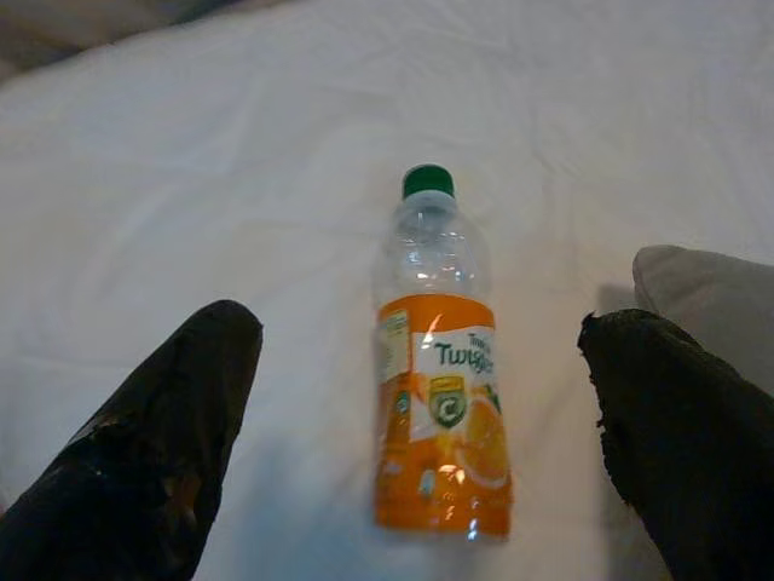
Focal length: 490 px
If the pillow near column 716, row 295 were nudged away from the picture's centre line, which way would it travel, right or left? -> Right.
Which border of the frame, left or right, lies nearest the pillow near column 716, row 295? -> Right.
